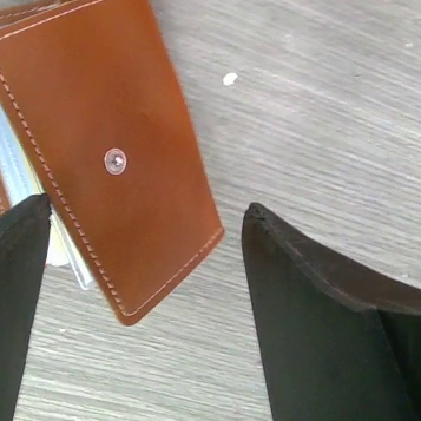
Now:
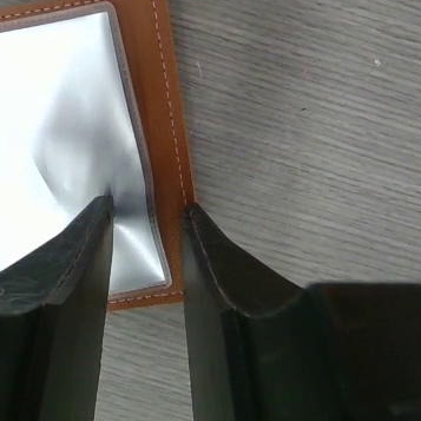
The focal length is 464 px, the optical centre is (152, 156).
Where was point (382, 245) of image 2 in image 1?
[400, 177]
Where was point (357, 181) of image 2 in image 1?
[388, 129]
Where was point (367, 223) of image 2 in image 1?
[392, 161]
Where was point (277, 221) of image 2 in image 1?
[332, 157]
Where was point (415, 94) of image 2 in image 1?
out of view
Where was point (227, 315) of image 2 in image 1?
on the gripper
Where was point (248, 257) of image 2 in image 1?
on the gripper
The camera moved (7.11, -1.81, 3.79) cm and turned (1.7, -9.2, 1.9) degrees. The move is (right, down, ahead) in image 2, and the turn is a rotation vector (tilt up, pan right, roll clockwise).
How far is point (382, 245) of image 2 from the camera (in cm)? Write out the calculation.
In image 1: (400, 177)
Lens distortion: small
With the camera's turn undone = (400, 177) rotated by (-1.7, 9.2, -1.9) degrees = (507, 183)
Parallax in x = 507 − 382 = 125 px
Pixels from centre = 507 − 152 = 355 px
Depth = (focal length × move right − pixels from centre × move ahead) ÷ parallax = (464 × 7.11 − 355 × 3.79) ÷ 125 = (3299.04 − 1345.45) ÷ 125 = 1953.59 ÷ 125 = 15.6 cm
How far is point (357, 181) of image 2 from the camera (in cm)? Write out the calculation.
In image 1: (388, 129)
Lens distortion: small
With the camera's turn undone = (388, 129) rotated by (-1.7, 9.2, -1.9) degrees = (490, 131)
Parallax in x = 490 − 357 = 133 px
Pixels from centre = 490 − 152 = 338 px
Depth = (focal length × move right − pixels from centre × move ahead) ÷ parallax = (464 × 7.11 − 338 × 3.79) ÷ 133 = (3299.04 − 1281.02) ÷ 133 = 2018.02 ÷ 133 = 15.2 cm
